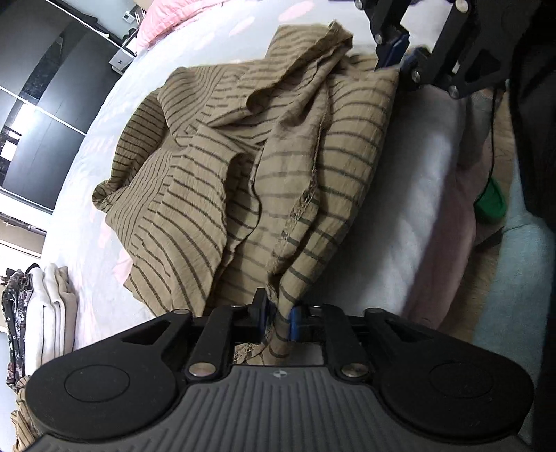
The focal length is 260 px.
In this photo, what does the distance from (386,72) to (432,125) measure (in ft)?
0.15

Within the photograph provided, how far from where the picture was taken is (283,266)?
0.409 ft

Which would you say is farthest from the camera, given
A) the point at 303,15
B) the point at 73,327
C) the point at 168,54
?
the point at 168,54

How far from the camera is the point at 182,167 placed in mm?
188

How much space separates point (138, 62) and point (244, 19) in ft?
2.95

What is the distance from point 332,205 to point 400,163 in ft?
0.19

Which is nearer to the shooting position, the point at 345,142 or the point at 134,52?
the point at 345,142

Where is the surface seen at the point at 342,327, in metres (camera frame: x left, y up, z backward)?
(-0.020, -0.031, -0.083)

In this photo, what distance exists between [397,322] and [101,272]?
393mm

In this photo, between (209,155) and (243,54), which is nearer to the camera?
(209,155)

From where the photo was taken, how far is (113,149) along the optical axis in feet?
1.67

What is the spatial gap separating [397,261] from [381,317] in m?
0.05

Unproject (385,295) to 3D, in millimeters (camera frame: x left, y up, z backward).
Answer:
(-55, -32, -127)

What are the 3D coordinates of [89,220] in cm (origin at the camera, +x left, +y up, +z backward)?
(40.7, 2.8, -44.3)

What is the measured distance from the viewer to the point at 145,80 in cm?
61.1

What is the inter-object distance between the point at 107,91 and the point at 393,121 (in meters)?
2.58

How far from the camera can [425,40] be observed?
0.16 metres

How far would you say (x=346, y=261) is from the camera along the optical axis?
0.474ft

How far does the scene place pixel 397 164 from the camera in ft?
0.47

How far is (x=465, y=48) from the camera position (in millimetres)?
61

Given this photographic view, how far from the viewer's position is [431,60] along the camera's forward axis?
8.2 centimetres

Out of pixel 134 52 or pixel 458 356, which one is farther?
pixel 134 52

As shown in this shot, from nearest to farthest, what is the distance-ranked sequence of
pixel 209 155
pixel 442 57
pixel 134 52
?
pixel 442 57
pixel 209 155
pixel 134 52
